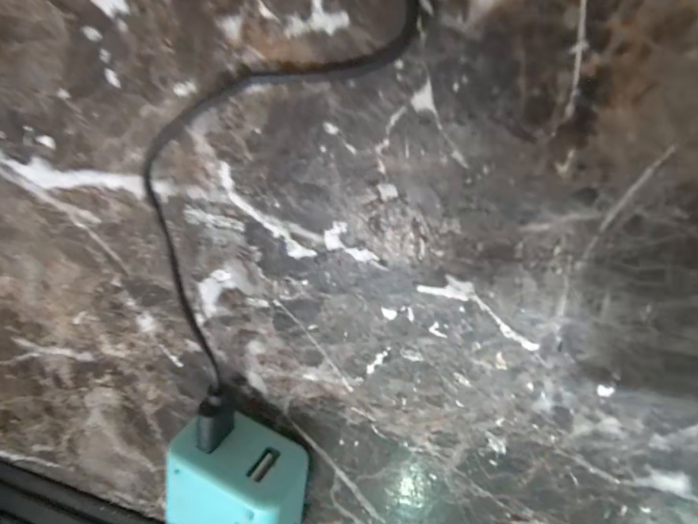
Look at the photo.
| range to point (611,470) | 4.9 in |
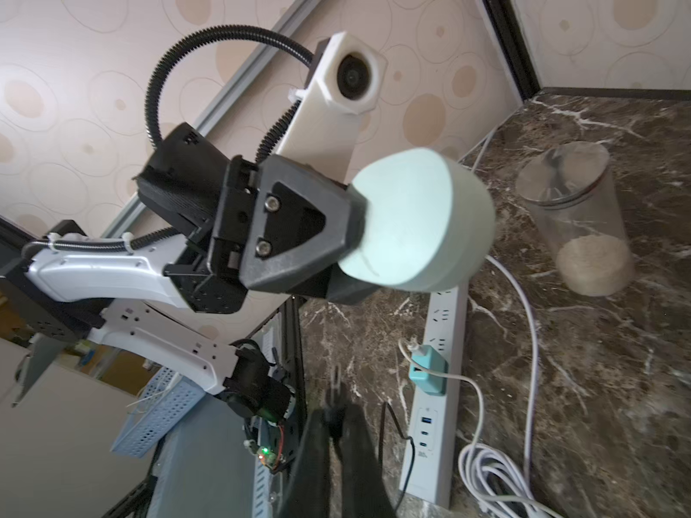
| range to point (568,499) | 10.2 in |
